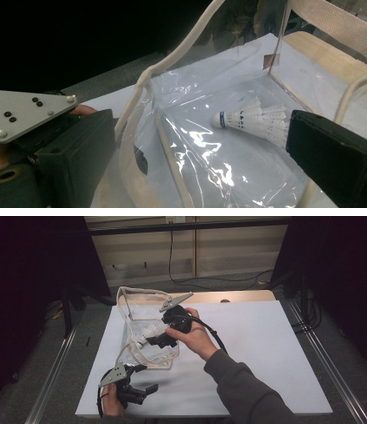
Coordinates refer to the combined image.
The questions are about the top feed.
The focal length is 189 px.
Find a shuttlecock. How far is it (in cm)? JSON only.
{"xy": [255, 119], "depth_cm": 27.6}
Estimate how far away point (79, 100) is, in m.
1.357
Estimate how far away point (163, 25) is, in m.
1.310
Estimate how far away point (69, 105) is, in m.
0.167
